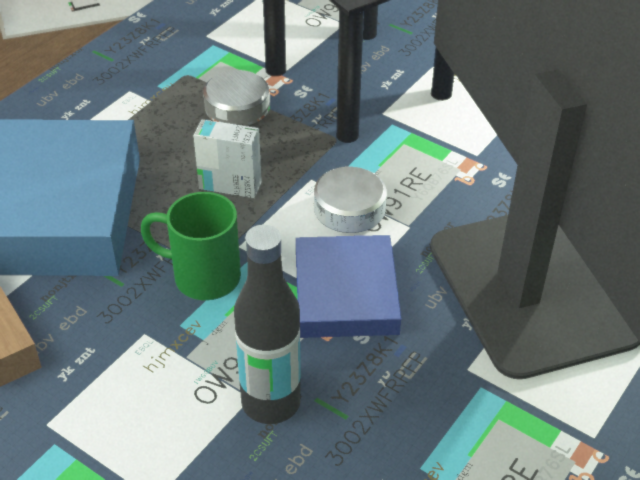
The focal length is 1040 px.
[request] How far is the can at 349,199 from me, looking through this camera?
[reply] 119.9 cm, roughly.
[request] What is the depth value of the mug at 200,257?
[reply] Around 108.6 cm.
[request] So how far away from us is pixel 512,209 in this picture?
[reply] It's roughly 107.6 cm from the lens.
[request] I'm trying to figure out how much farther back pixel 43,21 is than the monitor at 552,179. Any idea?
[reply] Close to 205.1 cm.
[request] What's the range from the camera to pixel 235,257?
[reply] Its depth is about 111.9 cm.
[request] What distance is the box at 228,158 from the camera at?
[reply] Roughly 121.2 cm from the viewpoint.
[request] Is distance camera to pixel 181,4 smaller than 260 cm?
[reply] yep
[request] What's the length of the vector from the box at 228,158 to pixel 487,41?
[reply] Looks like 32.5 cm.
